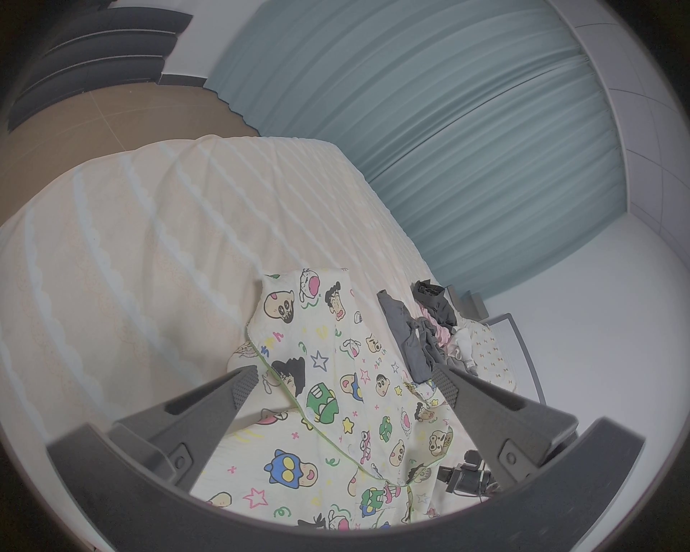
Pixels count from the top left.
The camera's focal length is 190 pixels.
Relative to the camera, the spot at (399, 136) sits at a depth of 1.049 m.
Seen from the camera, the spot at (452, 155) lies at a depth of 1.036 m.
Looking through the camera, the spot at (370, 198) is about 0.917 m away.
